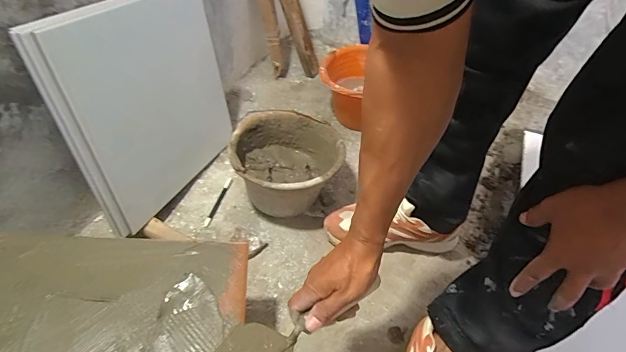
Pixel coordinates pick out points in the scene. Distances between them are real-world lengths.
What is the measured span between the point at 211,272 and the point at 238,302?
0.204 ft

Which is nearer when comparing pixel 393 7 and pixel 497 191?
pixel 393 7

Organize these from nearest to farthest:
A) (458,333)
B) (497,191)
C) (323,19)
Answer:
(458,333), (497,191), (323,19)

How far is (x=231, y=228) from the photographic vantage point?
822 millimetres

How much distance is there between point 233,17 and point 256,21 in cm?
14.9

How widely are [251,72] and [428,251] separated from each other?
81.7 cm

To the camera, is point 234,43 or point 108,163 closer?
point 108,163

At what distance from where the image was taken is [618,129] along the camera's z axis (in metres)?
0.397

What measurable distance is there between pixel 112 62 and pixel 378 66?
0.507m

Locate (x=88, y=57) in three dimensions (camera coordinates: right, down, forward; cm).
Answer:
(-37.7, -19.8, 58.2)

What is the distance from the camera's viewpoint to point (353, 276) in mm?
452

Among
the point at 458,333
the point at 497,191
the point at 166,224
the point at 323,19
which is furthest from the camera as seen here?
the point at 323,19

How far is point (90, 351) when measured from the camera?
43.3cm

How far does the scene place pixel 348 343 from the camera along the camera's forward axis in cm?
68.1

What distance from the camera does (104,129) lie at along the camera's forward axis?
2.094 feet

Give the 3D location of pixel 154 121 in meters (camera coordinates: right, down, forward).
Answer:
(-0.339, -0.116, 0.752)

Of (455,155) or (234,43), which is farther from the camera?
(234,43)

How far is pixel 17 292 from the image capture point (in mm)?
467

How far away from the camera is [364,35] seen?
3.833ft

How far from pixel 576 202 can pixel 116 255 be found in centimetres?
60.2

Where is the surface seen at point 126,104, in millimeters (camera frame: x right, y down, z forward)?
(-360, -138, 675)

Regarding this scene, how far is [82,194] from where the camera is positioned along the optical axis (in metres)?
0.732
